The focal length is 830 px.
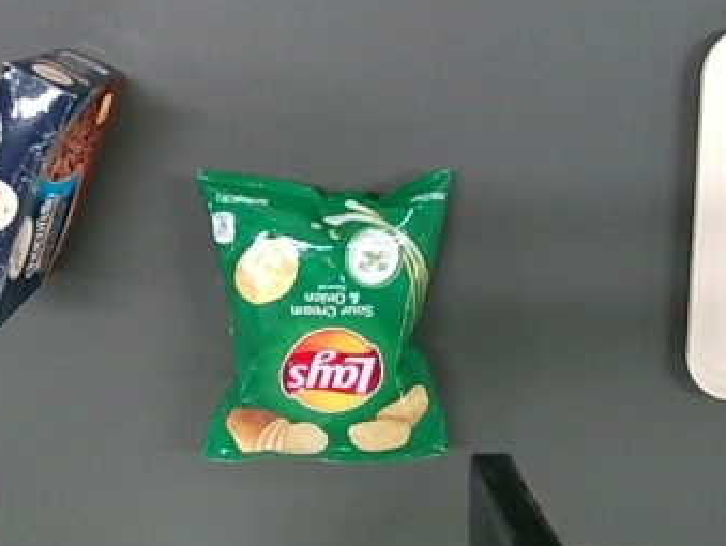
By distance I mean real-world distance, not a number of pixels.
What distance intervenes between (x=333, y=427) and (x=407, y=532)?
0.145 meters

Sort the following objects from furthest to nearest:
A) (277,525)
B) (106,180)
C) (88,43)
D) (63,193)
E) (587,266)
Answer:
(277,525), (587,266), (106,180), (88,43), (63,193)

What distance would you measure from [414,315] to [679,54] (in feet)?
0.797

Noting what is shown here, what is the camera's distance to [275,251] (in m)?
0.516

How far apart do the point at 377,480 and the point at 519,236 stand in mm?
209

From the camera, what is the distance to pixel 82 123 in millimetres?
463

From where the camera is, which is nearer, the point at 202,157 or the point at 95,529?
the point at 202,157

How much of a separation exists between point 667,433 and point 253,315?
320 millimetres

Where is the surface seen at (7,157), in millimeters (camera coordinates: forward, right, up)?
(429, -192, 62)

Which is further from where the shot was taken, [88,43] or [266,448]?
[266,448]

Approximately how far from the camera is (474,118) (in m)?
0.552

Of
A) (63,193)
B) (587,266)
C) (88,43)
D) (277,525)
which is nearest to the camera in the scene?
(63,193)

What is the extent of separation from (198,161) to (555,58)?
24.5cm

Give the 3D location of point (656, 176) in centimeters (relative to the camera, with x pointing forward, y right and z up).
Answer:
(57.5, 19.6, 6.6)

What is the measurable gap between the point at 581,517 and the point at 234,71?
416 millimetres

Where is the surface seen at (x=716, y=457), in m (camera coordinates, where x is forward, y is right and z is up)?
(0.645, 0.255, -0.132)

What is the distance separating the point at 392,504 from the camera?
2.101 ft

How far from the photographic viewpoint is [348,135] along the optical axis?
550mm

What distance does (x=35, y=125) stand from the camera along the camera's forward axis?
42.8 centimetres

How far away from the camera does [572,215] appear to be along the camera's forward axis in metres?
0.578

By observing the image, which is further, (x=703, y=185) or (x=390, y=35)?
(x=703, y=185)

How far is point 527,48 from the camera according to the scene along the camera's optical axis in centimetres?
54.1

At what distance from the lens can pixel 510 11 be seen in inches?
20.96
